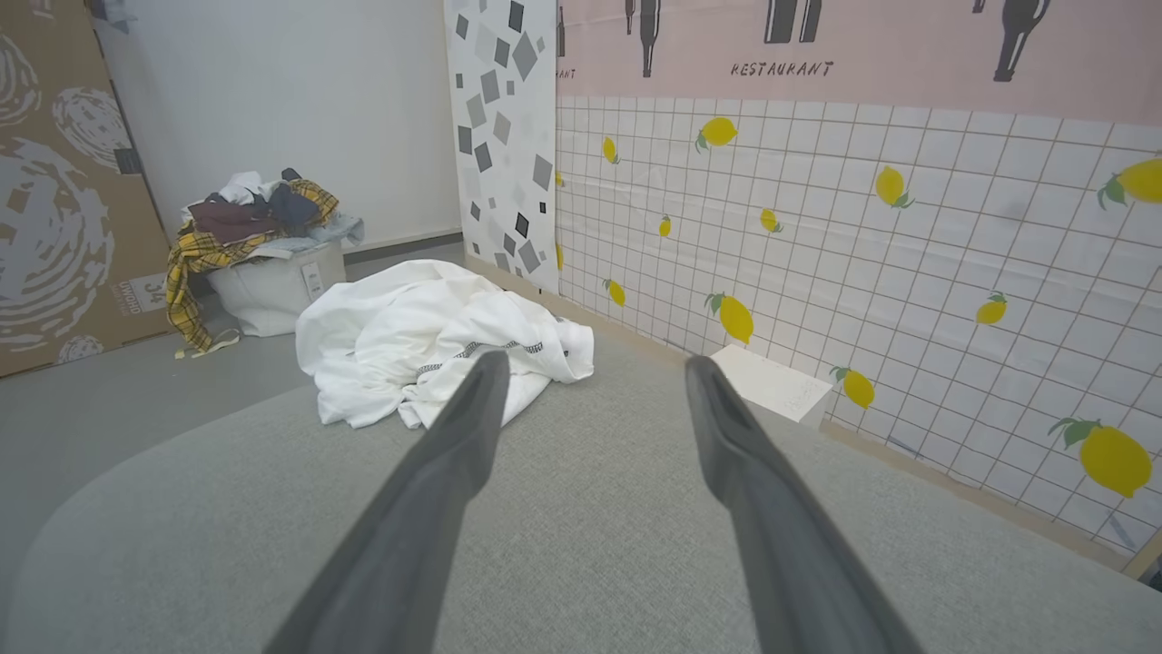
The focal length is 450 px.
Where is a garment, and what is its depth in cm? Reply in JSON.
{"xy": [397, 328], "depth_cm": 41.8}
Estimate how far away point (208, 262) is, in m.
1.109
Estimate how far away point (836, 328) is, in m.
0.796
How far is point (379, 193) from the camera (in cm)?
179.2
